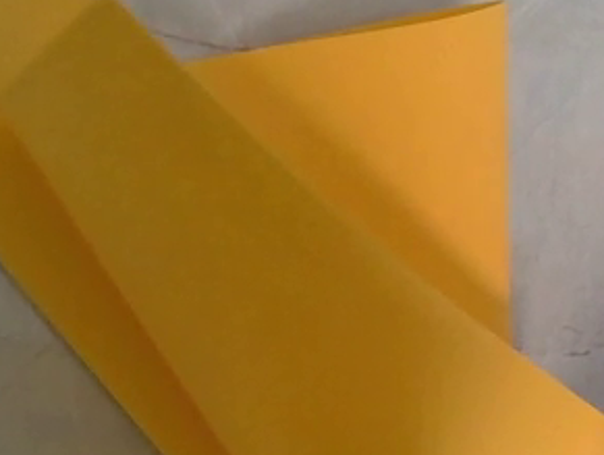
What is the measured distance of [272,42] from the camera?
0.093 metres

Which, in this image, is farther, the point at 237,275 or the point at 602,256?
the point at 602,256

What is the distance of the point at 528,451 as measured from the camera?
4.01 inches

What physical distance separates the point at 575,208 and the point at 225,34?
0.080 meters

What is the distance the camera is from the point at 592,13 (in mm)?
138

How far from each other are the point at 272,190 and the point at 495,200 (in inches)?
1.83

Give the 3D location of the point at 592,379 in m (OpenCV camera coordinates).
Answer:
(0.058, 0.030, 0.157)

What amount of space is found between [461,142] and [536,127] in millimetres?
25

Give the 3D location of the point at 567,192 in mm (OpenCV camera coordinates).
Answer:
(47, -6, 140)

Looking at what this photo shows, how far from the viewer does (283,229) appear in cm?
8.4

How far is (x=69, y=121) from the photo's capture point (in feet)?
0.246

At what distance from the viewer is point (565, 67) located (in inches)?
5.29

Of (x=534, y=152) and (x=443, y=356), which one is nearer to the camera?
(x=443, y=356)

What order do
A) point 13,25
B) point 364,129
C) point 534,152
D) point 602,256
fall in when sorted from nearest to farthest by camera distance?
point 13,25, point 364,129, point 534,152, point 602,256

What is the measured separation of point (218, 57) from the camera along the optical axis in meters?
0.088

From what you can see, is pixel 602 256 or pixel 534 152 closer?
pixel 534 152

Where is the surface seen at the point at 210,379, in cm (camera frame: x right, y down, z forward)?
(-0.9, 1.5, 8.3)

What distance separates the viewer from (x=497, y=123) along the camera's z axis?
115mm

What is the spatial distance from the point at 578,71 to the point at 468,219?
4.1 cm

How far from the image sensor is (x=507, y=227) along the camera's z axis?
12.1 cm

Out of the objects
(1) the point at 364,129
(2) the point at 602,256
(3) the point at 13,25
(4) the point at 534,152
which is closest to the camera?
(3) the point at 13,25
